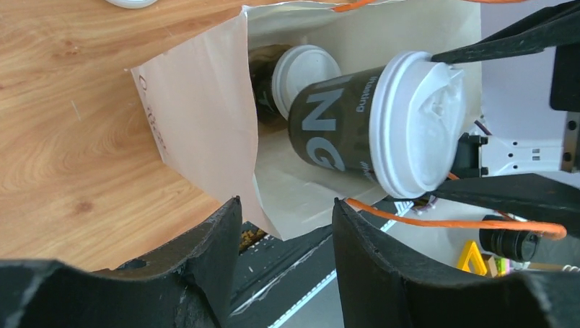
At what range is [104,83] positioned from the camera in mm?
350

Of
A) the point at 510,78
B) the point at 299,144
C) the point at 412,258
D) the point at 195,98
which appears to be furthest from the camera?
the point at 510,78

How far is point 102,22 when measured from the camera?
0.350m

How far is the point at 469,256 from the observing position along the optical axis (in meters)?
0.699

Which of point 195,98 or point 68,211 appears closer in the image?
point 195,98

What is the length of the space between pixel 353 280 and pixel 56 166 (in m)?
0.350

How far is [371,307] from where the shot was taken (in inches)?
3.12

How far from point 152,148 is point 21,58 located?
0.152 m

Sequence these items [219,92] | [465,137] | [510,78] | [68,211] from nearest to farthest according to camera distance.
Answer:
[219,92] → [68,211] → [465,137] → [510,78]

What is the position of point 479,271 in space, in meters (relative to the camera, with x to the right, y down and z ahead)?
(0.439, 0.249, 0.713)

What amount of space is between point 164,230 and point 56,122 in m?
0.165

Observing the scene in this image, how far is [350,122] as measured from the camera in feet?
0.597

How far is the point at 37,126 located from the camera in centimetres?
31.7

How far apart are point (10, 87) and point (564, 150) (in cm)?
46.9

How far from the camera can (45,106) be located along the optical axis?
0.321 meters

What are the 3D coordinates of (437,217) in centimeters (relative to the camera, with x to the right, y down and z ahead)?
(31.4, 11.4, 65.9)

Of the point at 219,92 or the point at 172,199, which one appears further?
the point at 172,199

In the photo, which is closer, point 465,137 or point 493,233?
point 465,137

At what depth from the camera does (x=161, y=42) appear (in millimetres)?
383

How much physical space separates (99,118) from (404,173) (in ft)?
1.088

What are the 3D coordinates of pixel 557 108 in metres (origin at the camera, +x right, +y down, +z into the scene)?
(0.162, -0.034, 0.187)

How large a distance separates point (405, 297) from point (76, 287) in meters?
0.052

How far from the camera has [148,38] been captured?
1.234 feet
